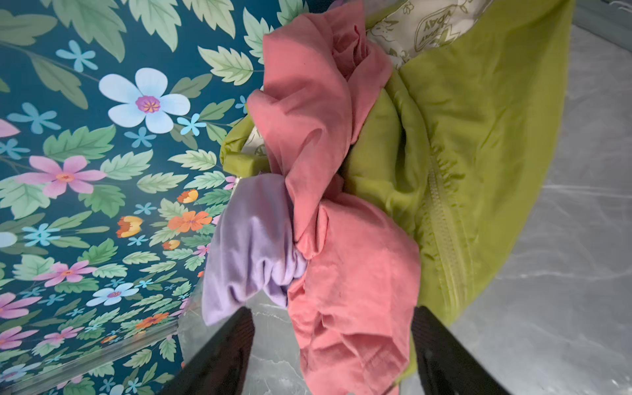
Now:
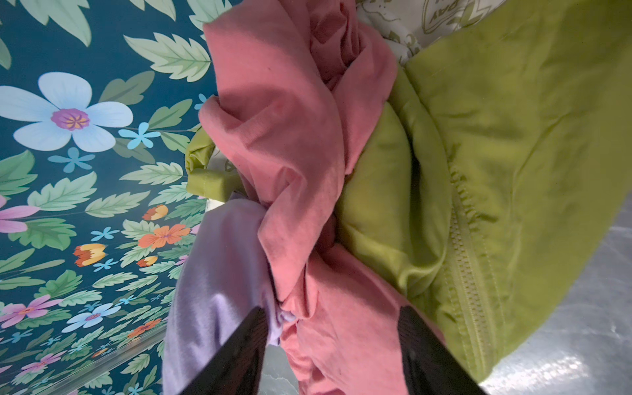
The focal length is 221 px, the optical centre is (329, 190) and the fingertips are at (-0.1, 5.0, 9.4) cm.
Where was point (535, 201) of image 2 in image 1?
[493, 167]
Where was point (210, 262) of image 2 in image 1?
[248, 201]
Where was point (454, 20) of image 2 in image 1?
[434, 41]
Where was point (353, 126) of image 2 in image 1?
[359, 103]
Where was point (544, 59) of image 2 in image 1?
[495, 66]
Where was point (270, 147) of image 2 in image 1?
[302, 112]
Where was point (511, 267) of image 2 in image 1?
[476, 215]
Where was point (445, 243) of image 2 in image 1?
[421, 182]
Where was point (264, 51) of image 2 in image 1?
[302, 51]
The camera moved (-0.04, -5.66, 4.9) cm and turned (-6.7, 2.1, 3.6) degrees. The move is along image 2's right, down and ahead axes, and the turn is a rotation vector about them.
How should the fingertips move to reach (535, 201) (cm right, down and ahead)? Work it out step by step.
Match in image 1: (493, 167)
Lens distortion: small
With the camera's turn undone = (493, 167) rotated by (6.7, -2.1, -3.6) degrees = (482, 131)
Shift in y = 131 - 201 = -70 px
Pixels from centre = 131 - 190 = -59 px
Depth = (focal length × move down - pixels from centre × move ahead) / shift = (221 × (-5.66) - (-59) × 4.9) / (-70) = (-1250.86 - (-289.1)) / (-70) = -961.76 / (-70) = 13.7 cm
Right of the camera = (x - centre x) × depth / focal length = (535 - 329) × 13.7 / 221 = 12.8 cm
Down from the camera = (y - centre y) × depth / focal length = (201 - 190) × 13.7 / 221 = 0.7 cm
From the fingertips = (right, down, depth) - fingertips = (12.8, 0.7, 13.7) - (-0.1, 5.0, 9.4) = (12.9, -4.3, 4.3) cm
Would the fingertips close on that exact spot? no
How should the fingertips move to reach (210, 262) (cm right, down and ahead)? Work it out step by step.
Match in image 1: (248, 201)
Lens distortion: small
With the camera's turn undone = (248, 201) rotated by (6.7, -2.1, -3.6) degrees = (239, 181)
Shift in y = 181 - 262 = -81 px
Pixels from centre = 181 - 190 = -9 px
Depth = (focal length × move down - pixels from centre × move ahead) / shift = (221 × (-5.66) - (-9) × 4.9) / (-81) = (-1250.86 - (-44.1)) / (-81) = -1206.76 / (-81) = 14.9 cm
Right of the camera ≈ -8.1 cm
Down from the camera ≈ 4.6 cm
From the fingertips = (right, down, depth) - fingertips = (-8.1, 4.6, 14.9) - (-0.1, 5.0, 9.4) = (-8.0, -0.4, 5.5) cm
Would the fingertips close on that exact spot? no
